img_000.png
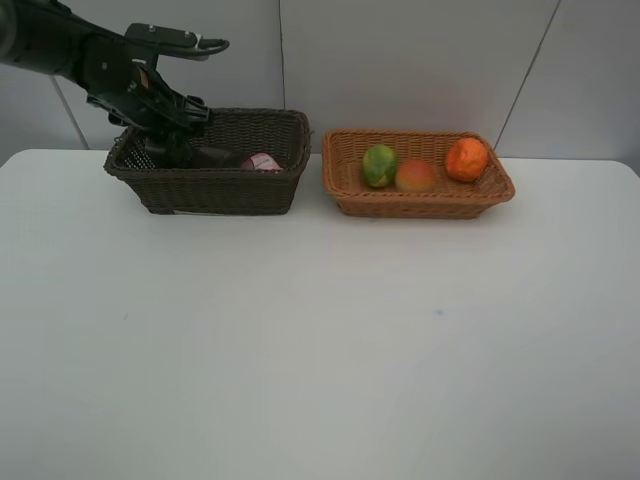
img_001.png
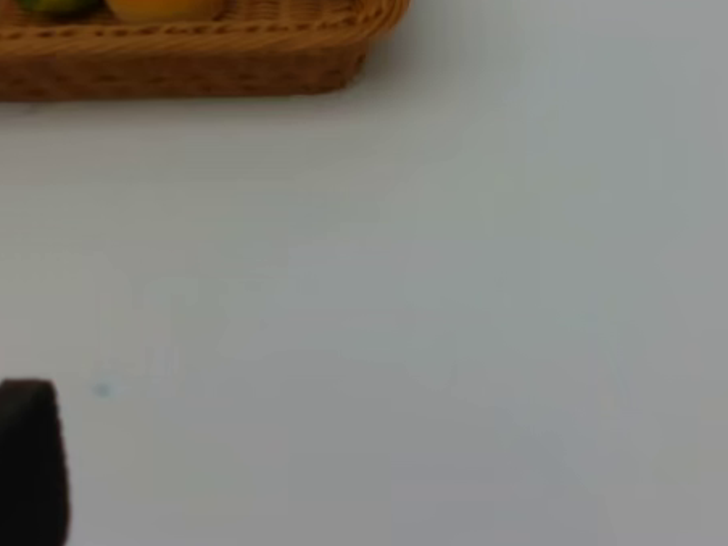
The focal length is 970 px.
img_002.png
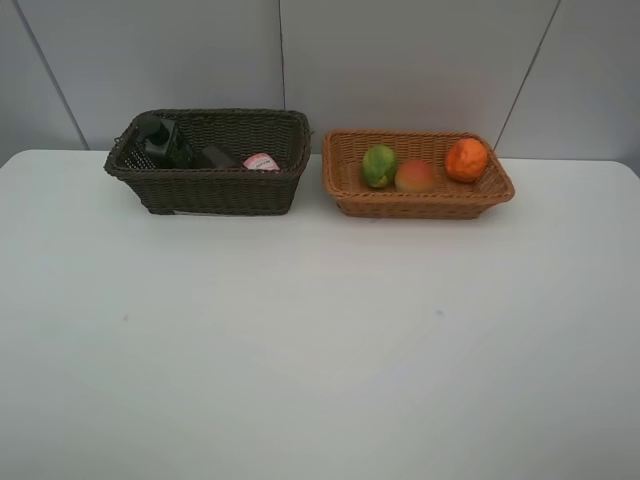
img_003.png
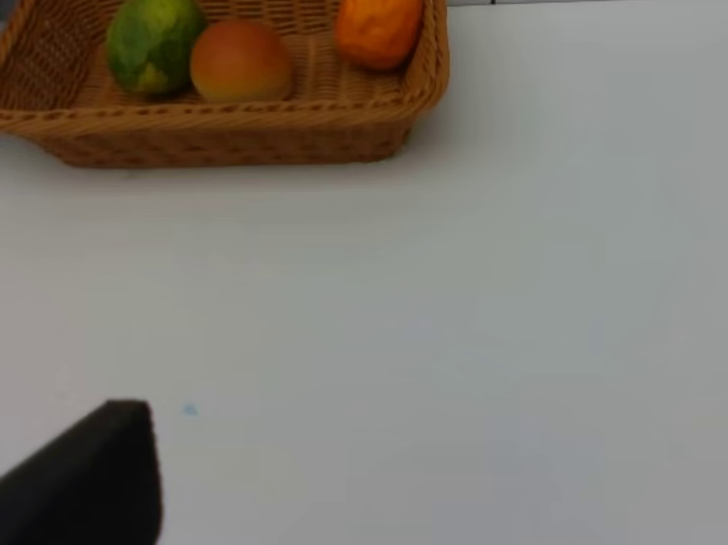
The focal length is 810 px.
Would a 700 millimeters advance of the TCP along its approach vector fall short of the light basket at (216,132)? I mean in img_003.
nope
